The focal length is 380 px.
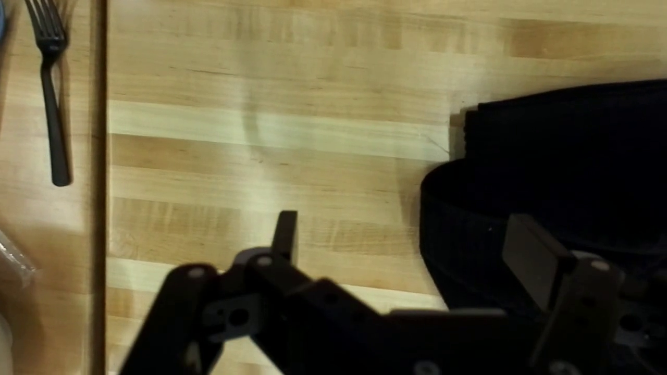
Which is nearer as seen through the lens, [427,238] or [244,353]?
[427,238]

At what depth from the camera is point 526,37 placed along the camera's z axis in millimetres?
272

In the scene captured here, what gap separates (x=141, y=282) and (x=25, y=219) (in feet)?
0.37

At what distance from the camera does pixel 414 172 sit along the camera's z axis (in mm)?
291

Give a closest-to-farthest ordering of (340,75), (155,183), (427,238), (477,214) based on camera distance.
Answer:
(477,214), (427,238), (340,75), (155,183)

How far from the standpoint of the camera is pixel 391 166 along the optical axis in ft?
0.96

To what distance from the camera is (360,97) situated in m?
0.29

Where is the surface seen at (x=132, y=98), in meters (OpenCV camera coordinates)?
(-0.160, -0.072, 0.303)

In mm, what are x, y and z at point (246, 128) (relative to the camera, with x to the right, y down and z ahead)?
(-68, -47, 298)

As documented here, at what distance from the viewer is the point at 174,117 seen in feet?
0.99

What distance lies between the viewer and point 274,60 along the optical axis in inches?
11.37

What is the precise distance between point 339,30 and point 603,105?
182mm

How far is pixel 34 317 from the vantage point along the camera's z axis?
34.0cm

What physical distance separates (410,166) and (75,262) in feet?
0.97

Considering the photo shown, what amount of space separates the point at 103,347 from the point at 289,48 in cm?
31.1

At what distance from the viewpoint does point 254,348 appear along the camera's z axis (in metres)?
0.32

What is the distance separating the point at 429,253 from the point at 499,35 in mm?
163

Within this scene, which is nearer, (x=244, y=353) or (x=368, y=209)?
(x=368, y=209)

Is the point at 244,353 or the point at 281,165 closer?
the point at 281,165

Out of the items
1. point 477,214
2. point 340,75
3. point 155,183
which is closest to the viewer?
point 477,214

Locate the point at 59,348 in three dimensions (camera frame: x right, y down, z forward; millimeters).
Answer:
(-246, 143, 342)

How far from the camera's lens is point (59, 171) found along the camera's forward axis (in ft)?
1.02

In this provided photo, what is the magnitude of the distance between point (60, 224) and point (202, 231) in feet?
0.41
